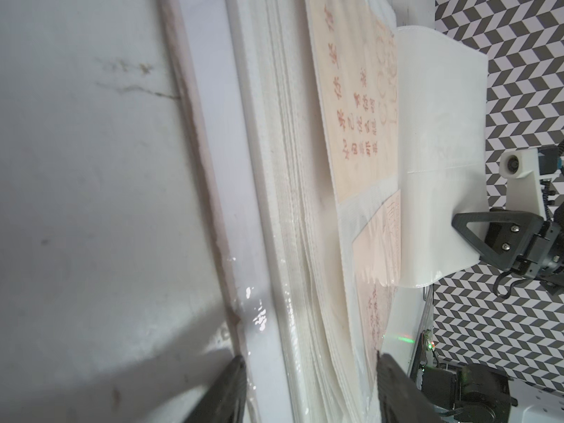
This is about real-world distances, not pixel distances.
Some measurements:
The estimated distance from the spot at <166, 345> to the spot at <38, 277> is four centimetres.
The z-distance from the camera to the spot at <166, 345> is eight centimetres.
Of the two, the spot at <523, 294> and the spot at <163, 39>, the farther is the spot at <523, 294>.
Weighing the spot at <146, 82> against the spot at <492, 338> for camera distance, the nearer is the spot at <146, 82>.
The spot at <523, 294> lies at a distance from the spot at <492, 338> of about eighteen centimetres.
Along the camera's viewing axis, the spot at <38, 277> is five centimetres out.
Looking through the camera, the spot at <141, 257> is about seven centimetres away.
The vector from the spot at <163, 39> to the spot at <141, 257> has a length of six centimetres.
